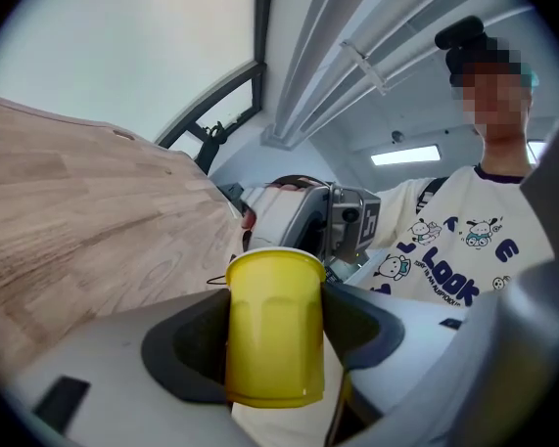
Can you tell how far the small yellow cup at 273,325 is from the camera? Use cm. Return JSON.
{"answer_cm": 8.1}

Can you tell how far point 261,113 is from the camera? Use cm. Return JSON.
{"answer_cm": 178.3}

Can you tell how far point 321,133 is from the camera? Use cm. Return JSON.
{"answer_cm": 292.4}

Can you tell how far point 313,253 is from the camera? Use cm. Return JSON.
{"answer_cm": 15.5}

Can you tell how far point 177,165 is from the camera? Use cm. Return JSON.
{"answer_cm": 65.3}

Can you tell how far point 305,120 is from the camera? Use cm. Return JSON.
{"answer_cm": 164.1}

